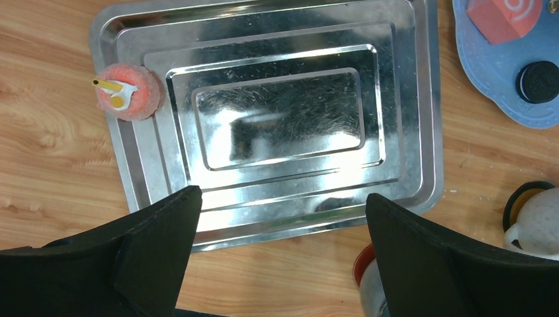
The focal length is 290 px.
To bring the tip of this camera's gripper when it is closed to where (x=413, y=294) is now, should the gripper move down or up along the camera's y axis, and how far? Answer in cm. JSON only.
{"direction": "down", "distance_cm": 2.6}

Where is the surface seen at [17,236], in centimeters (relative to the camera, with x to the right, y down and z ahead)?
(-28.8, 8.0, 30.3)

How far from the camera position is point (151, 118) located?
0.295 metres

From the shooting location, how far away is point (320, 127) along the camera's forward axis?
0.312 m

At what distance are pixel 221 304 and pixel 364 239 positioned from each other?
189 mm

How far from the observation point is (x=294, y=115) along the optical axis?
307mm

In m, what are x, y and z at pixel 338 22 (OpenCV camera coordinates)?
(0.056, -0.145, 0.294)

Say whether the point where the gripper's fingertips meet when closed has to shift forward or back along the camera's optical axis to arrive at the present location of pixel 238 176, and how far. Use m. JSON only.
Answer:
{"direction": "forward", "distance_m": 0.164}

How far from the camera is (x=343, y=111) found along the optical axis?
31.1 cm

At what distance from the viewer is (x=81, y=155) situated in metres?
0.295

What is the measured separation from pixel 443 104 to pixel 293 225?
220 mm

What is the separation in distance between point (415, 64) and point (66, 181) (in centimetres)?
39.5

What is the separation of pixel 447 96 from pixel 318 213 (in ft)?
0.648

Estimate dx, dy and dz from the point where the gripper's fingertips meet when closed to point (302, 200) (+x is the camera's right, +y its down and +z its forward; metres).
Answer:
(0.022, 0.026, 0.175)

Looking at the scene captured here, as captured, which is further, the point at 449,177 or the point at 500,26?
the point at 449,177

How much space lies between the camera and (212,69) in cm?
29.2

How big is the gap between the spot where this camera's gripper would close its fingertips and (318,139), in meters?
0.174

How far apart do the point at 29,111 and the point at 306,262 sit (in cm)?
33.5

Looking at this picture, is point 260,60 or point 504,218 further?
point 504,218

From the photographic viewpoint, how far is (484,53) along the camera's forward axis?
1.007 feet

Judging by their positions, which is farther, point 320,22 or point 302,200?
point 302,200

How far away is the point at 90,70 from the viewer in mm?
282

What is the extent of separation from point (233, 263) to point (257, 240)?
43 millimetres

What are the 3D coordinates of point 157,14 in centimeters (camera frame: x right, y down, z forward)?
(-12.3, -14.3, 27.3)

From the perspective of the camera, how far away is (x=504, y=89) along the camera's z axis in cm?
31.6
